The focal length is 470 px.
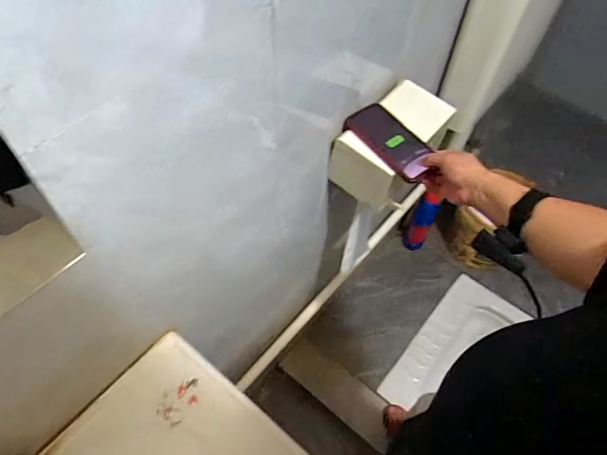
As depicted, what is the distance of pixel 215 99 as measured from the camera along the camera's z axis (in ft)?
1.681

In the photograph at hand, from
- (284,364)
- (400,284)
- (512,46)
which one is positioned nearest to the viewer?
(512,46)

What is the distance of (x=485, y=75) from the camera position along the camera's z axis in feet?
3.684

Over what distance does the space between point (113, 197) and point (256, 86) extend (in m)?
0.209

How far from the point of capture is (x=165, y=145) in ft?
1.599

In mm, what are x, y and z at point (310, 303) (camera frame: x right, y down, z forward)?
(18, 201, 1255)

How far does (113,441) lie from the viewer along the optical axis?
2.073 ft

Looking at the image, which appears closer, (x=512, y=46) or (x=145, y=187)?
(x=145, y=187)

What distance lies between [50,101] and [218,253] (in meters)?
0.428

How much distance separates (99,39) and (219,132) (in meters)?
0.198

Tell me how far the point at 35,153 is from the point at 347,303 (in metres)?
1.272

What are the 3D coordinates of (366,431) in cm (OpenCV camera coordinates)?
(18.2, 58.5, 135.3)

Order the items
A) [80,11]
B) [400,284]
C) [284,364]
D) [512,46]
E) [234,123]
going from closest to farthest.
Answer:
[80,11] < [234,123] < [512,46] < [284,364] < [400,284]

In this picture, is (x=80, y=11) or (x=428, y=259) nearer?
(x=80, y=11)

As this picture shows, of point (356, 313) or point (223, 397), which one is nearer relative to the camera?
point (223, 397)

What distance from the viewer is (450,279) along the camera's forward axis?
1.669m

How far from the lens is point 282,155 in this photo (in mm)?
699

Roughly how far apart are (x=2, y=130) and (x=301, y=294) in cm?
90.7

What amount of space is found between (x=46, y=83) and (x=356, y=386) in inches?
49.54

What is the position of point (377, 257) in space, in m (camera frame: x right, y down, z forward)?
(0.265, 0.106, 1.678)

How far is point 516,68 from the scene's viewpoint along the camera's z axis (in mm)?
1188

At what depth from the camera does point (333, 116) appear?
0.823 m

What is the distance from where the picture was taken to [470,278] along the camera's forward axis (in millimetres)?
1668
